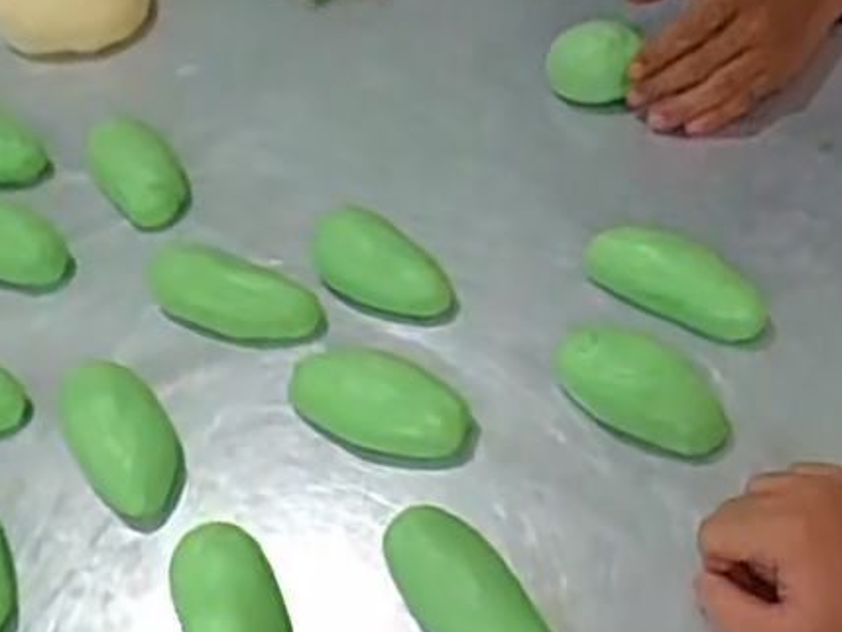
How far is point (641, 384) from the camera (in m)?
0.619
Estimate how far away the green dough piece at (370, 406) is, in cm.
65.1
